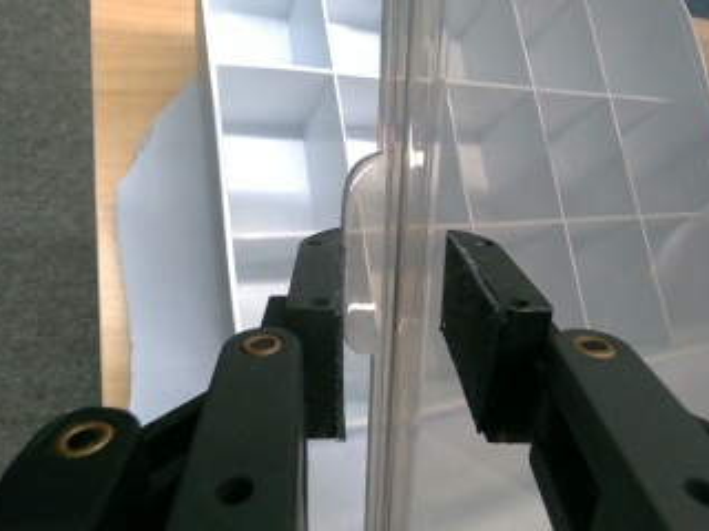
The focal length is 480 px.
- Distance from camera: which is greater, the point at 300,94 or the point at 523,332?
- Farther: the point at 300,94
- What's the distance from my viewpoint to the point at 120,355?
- 228 mm, roughly.
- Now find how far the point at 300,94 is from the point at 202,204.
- Around 76 mm, point to point.
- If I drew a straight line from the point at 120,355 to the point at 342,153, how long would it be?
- 145 mm or so.
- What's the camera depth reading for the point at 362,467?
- Around 247 mm.
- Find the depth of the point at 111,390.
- Close to 221 mm.
